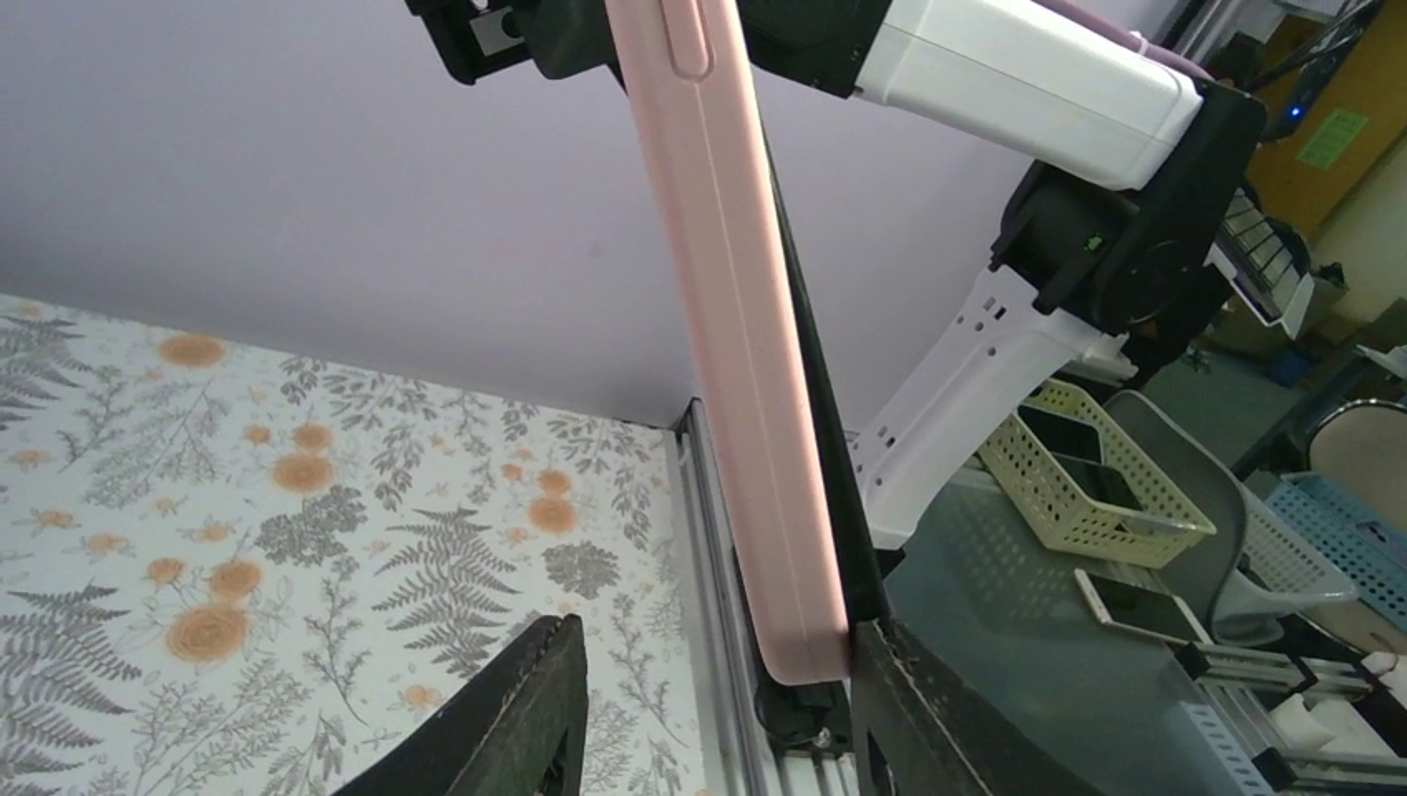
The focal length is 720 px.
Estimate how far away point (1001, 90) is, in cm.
30.1
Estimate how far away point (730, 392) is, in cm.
8.5
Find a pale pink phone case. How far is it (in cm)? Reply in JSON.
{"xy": [686, 70], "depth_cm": 7.1}
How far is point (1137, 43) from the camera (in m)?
0.33
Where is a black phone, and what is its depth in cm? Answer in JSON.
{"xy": [1097, 473], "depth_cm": 94.4}
